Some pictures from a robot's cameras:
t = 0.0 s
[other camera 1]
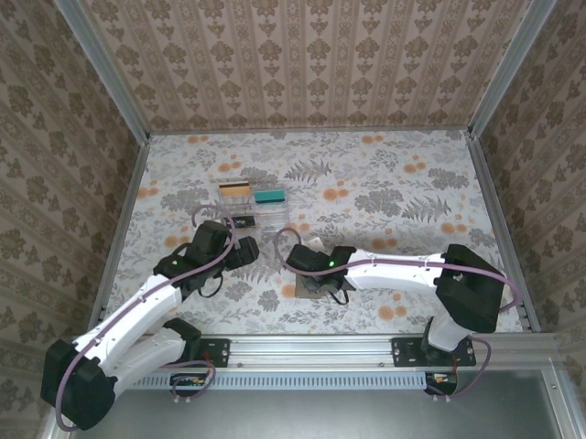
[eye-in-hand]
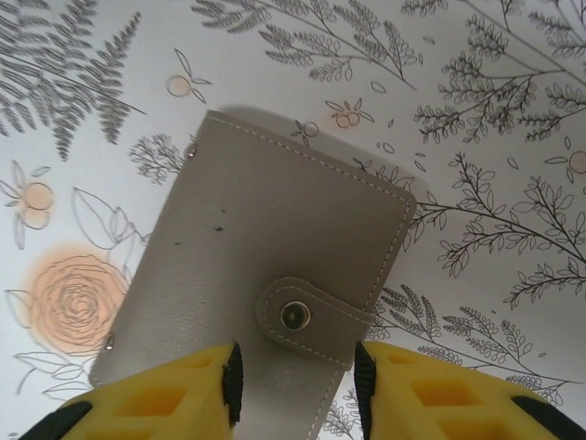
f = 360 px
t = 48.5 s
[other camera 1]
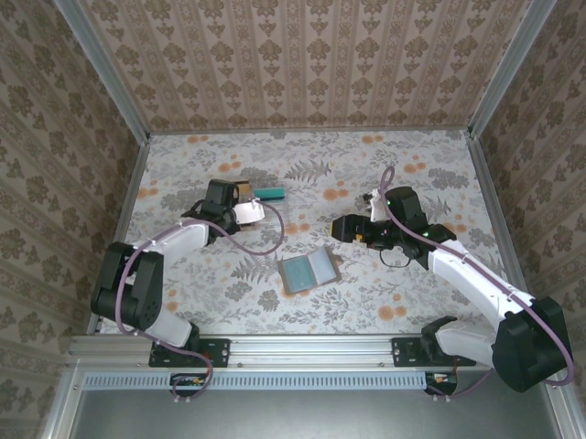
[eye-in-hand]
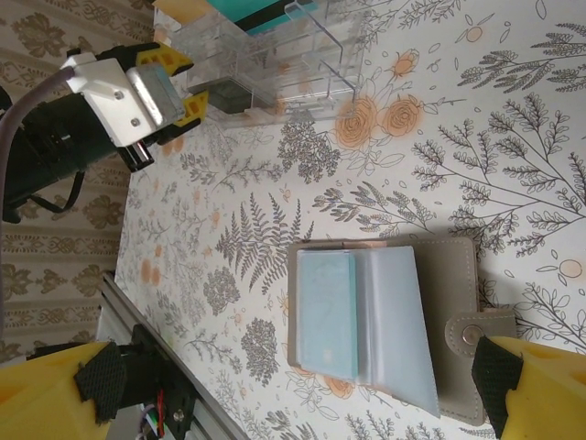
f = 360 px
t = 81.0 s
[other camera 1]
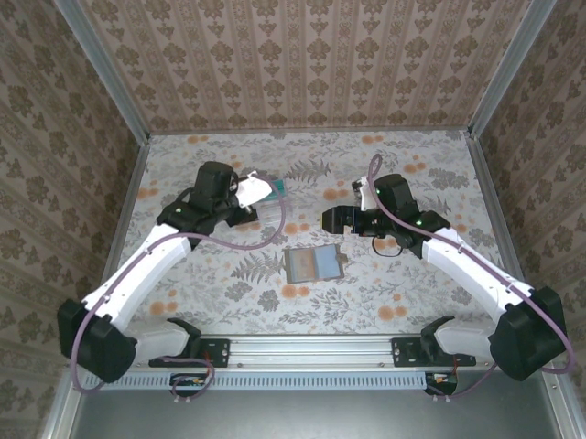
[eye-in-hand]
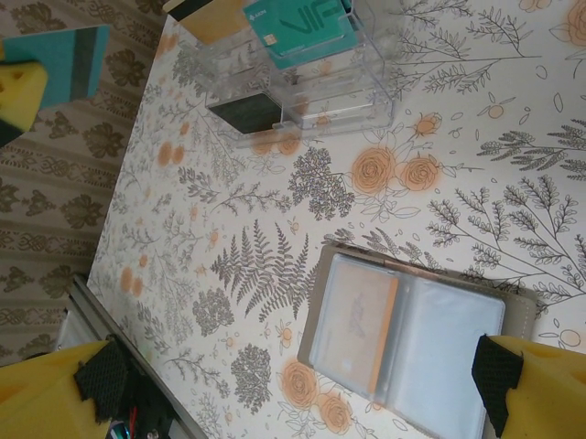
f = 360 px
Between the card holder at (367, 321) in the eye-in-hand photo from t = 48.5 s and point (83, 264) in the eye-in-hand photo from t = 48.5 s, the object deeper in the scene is point (83, 264) in the eye-in-hand photo from t = 48.5 s.
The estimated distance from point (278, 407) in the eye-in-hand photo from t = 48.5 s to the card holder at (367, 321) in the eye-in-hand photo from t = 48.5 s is 138 millimetres.
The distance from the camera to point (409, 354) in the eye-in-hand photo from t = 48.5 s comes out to 221 millimetres.
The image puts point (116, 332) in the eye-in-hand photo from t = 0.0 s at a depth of 127 millimetres.
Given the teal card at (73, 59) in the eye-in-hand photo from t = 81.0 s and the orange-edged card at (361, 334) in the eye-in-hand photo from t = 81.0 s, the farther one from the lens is the orange-edged card.
